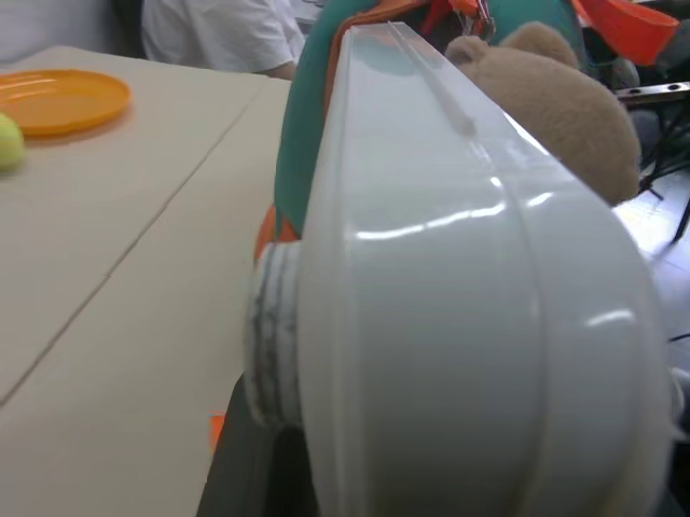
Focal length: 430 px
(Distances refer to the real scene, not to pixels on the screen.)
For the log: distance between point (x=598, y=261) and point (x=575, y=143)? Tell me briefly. The 3D distance between point (x=598, y=261) and point (x=575, y=143) comes to 10.6 centimeters.
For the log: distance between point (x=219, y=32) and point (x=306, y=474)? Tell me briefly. The 3D distance between point (x=219, y=32) and point (x=306, y=474) comes to 101.7 centimeters.
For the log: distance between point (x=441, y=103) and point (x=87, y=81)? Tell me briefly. The 3D distance between point (x=441, y=103) and point (x=87, y=81) comes to 70.2 centimeters.
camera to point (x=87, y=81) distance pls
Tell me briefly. Looking through the camera, point (x=87, y=81) is about 62.2 centimeters away.
